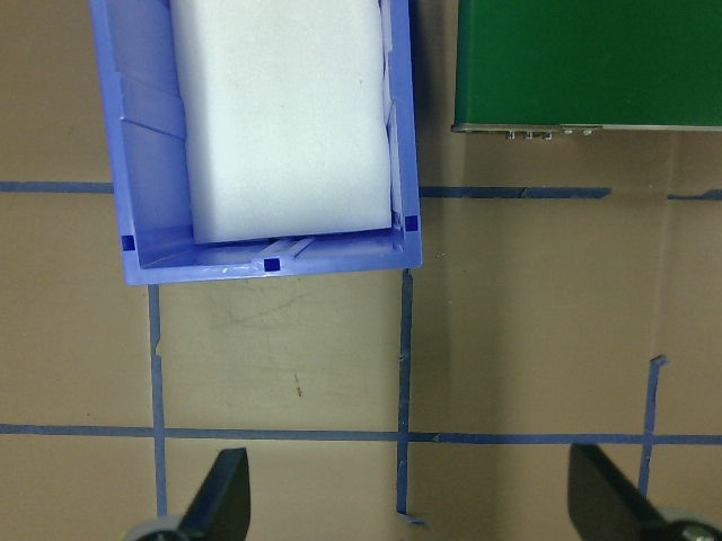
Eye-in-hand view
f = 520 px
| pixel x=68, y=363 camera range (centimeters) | 51.6 |
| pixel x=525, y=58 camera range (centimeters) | 39.3 |
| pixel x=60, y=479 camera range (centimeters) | 53.7 |
